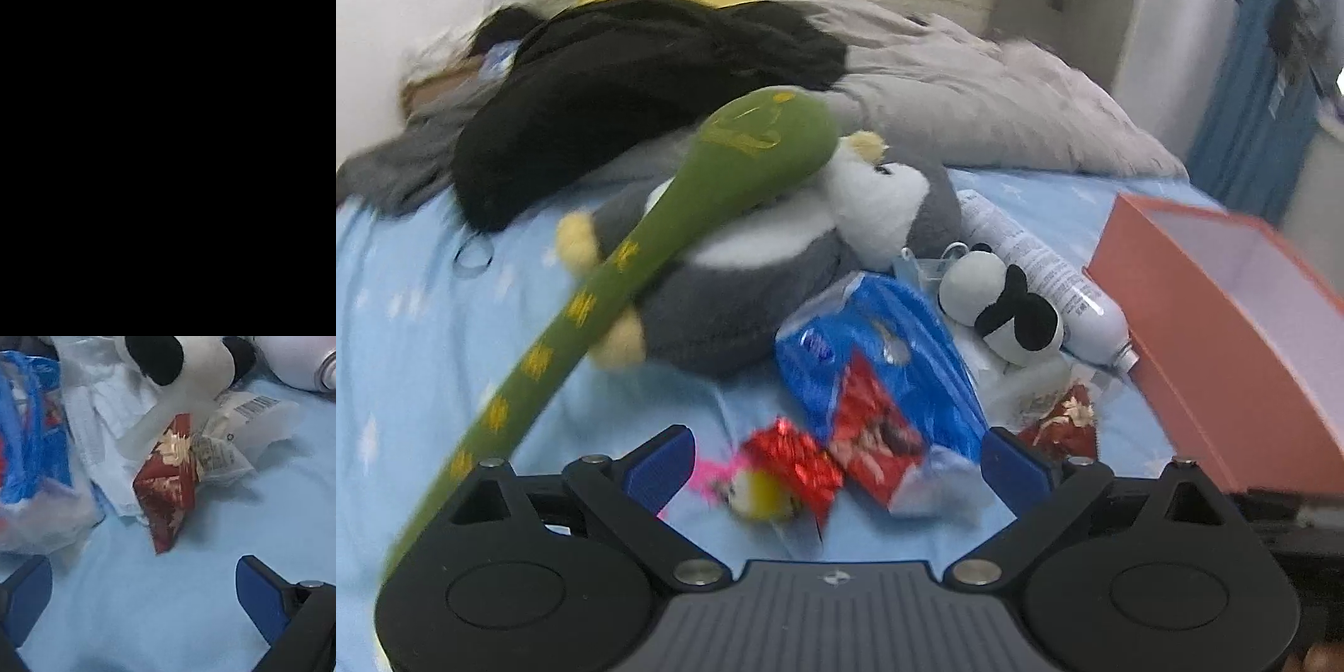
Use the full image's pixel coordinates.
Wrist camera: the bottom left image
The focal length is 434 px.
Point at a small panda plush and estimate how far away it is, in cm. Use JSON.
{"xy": [170, 344], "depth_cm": 25.5}
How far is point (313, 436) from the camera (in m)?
0.248
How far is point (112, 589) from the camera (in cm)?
22.4
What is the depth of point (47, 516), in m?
0.233
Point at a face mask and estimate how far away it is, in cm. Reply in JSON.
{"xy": [100, 391], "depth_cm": 33.1}
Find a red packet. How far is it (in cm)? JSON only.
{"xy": [167, 484], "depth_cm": 21.8}
